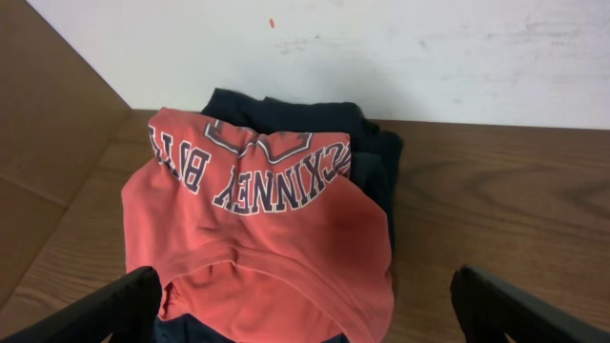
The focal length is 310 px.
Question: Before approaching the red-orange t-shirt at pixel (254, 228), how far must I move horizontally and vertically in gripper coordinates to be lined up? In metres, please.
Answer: left by 0.051 m, then down by 0.111 m

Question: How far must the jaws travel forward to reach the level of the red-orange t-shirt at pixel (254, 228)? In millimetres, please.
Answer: 177 mm

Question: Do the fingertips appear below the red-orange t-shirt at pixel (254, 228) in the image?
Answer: yes

